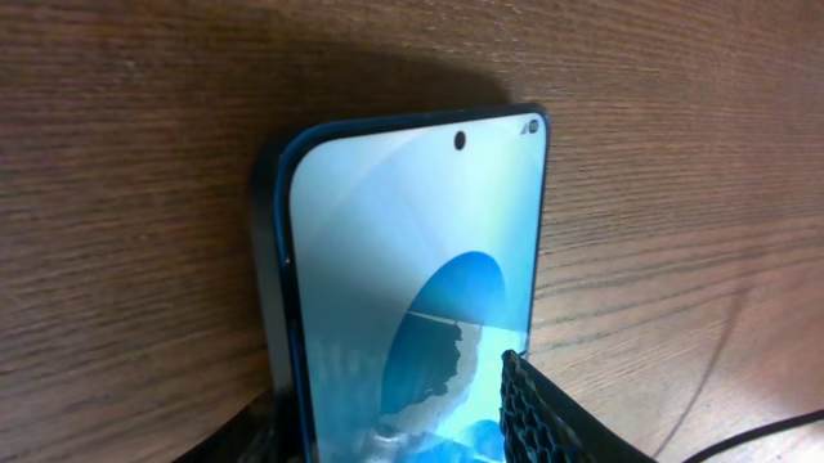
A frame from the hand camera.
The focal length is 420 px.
Work out whether, in its camera frame, the gripper shifts up or down to point straight at the phone at (395, 216).
=> up
